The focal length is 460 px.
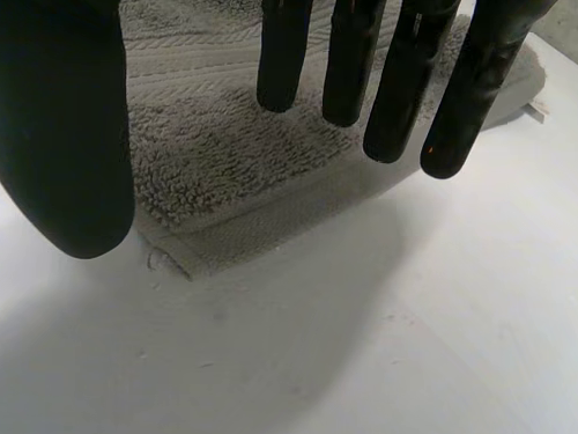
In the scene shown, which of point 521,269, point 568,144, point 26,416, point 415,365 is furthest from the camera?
point 568,144

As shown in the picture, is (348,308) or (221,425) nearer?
(221,425)

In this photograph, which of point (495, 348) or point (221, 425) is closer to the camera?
point (221, 425)

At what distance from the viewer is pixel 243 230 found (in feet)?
0.478

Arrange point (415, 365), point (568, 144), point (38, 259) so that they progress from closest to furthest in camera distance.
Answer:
1. point (38, 259)
2. point (415, 365)
3. point (568, 144)

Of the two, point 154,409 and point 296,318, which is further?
point 296,318

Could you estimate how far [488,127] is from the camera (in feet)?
0.910

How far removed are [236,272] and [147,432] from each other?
4.9cm

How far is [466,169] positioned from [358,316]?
0.410 ft

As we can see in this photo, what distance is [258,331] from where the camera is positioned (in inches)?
4.87

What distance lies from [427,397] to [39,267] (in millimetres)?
111

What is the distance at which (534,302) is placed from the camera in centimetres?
18.4

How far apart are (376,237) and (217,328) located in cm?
7.5

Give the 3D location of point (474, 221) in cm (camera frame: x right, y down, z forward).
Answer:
(8.3, 0.2, 20.5)

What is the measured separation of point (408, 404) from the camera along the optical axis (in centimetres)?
12.8

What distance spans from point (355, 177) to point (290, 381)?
9.3 centimetres

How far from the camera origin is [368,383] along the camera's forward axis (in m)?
0.127

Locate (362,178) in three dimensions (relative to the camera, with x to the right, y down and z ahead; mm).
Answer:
(30, -16, 187)

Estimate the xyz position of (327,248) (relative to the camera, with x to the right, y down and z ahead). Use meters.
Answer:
(0.013, 0.011, 0.156)

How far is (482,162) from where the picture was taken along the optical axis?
0.243 meters

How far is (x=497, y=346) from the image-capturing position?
15.9 cm

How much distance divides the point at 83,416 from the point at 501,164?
9.19 inches

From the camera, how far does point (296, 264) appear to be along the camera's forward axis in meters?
0.145
